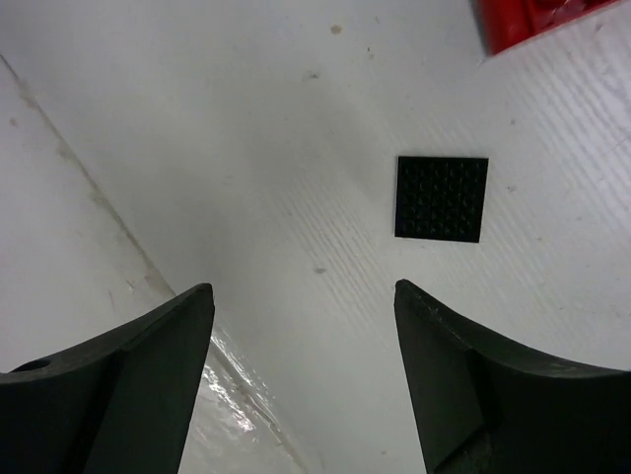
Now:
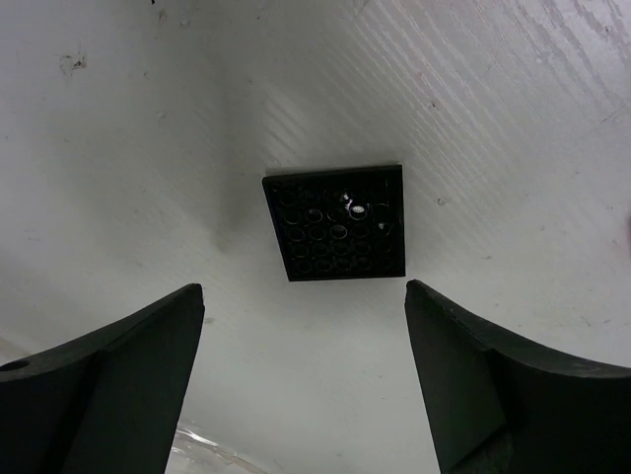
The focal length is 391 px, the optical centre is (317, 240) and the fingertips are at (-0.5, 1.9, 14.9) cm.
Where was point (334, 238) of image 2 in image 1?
[435, 206]
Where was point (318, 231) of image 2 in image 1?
[425, 199]
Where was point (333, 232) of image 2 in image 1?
[435, 201]
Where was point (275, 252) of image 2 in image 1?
[390, 213]
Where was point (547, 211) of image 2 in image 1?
[582, 206]
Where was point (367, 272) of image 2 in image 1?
[450, 236]
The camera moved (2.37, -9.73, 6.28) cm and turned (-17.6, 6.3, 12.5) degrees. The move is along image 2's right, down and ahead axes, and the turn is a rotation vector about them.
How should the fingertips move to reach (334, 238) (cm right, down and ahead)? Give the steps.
In image 1: (435, 206)
Lens distortion: small
Without the rotation = (435, 206) rotated by (17.6, -6.3, -12.5) degrees = (373, 59)
Disparity in y = 59 - 238 = -179 px
Pixels from centre = 59 - 240 = -181 px
Depth = (focal length * move down - pixels from centre * move ahead) / disparity = (391 * (-9.73) - (-181) * 6.28) / (-179) = (-3804.43 - (-1136.68)) / (-179) = -2667.75 / (-179) = 14.9 cm
Right of the camera = (x - centre x) * depth / focal length = (334 - 317) * 14.9 / 391 = 0.6 cm
Down from the camera = (y - centre y) * depth / focal length = (238 - 240) * 14.9 / 391 = -0.1 cm
From the fingertips = (right, down, depth) - fingertips = (0.6, -0.1, 14.9) - (-0.5, 1.9, 14.9) = (1.1, -2.0, 0.0) cm
Is that point where the fingertips would close? maybe
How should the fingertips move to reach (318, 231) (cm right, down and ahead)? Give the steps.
In image 1: (425, 199)
Lens distortion: small
Without the rotation = (425, 199) rotated by (17.6, -6.3, -12.5) degrees = (362, 53)
Disparity in y = 53 - 231 = -178 px
Pixels from centre = 53 - 240 = -187 px
Depth = (focal length * move down - pixels from centre * move ahead) / disparity = (391 * (-9.73) - (-187) * 6.28) / (-178) = (-3804.43 - (-1174.36)) / (-178) = -2630.07 / (-178) = 14.8 cm
Right of the camera = (x - centre x) * depth / focal length = (318 - 317) * 14.8 / 391 = 0.0 cm
Down from the camera = (y - centre y) * depth / focal length = (231 - 240) * 14.8 / 391 = -0.3 cm
From the fingertips = (right, down, depth) - fingertips = (0.0, -0.3, 14.8) - (-0.5, 1.9, 14.9) = (0.5, -2.2, -0.1) cm
Is that point where the fingertips would close? no
